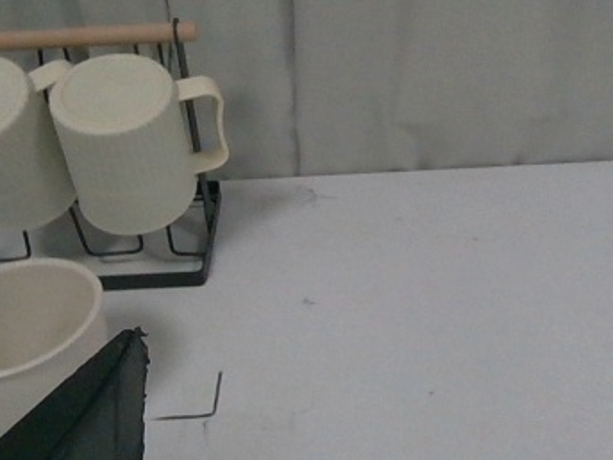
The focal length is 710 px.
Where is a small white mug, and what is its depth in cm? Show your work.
Location: (133, 165)
Endpoints: (121, 55), (172, 220)
Size in the image = sqrt((172 - 121)**2 + (220 - 55)**2) = 173 px
Real size ~ 11.6 cm
Depth = focal length * real size / size in the image = 710 * 11.6 / 173 = 47.6 cm
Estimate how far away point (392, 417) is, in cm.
42.1
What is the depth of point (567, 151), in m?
0.666
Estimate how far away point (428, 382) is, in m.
0.444
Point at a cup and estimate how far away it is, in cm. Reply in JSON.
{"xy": [6, 333], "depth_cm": 41.6}
